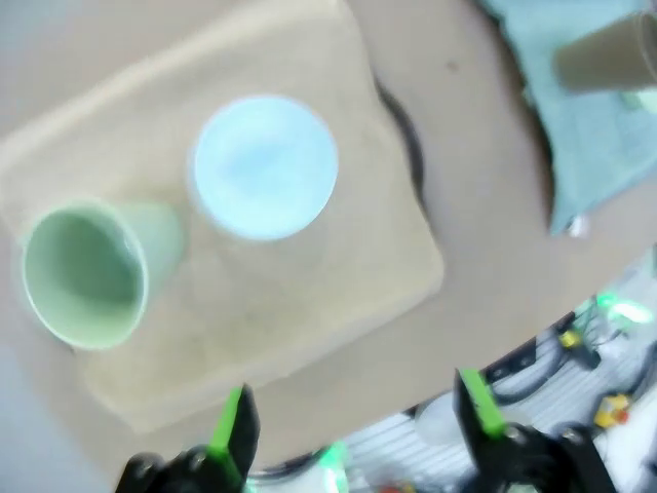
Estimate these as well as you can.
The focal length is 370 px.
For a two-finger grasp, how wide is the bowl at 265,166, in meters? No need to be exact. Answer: Just about 0.12 meters.
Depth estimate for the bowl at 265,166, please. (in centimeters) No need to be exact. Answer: Roughly 29 centimeters.
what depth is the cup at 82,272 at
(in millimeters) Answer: The cup at 82,272 sits about 232 millimeters away.
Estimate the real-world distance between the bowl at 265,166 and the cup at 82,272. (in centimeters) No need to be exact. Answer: Looks like 16 centimeters.
